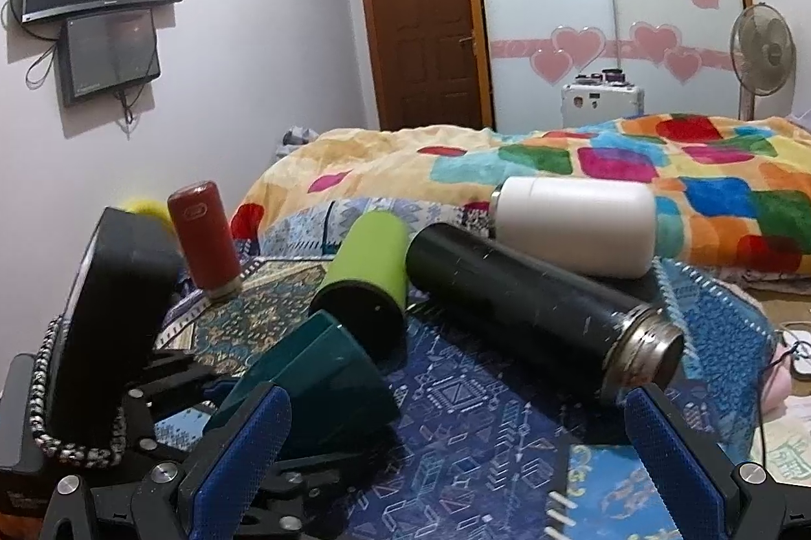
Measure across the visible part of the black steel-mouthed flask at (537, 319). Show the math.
True size ~ 5.7 cm
Edge pixels: (522, 358), (558, 268)
Size in the image = sqrt((558 - 522)**2 + (358 - 268)**2) = 97 px
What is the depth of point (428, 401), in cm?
23.0
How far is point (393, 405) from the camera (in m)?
0.181
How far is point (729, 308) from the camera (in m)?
0.344
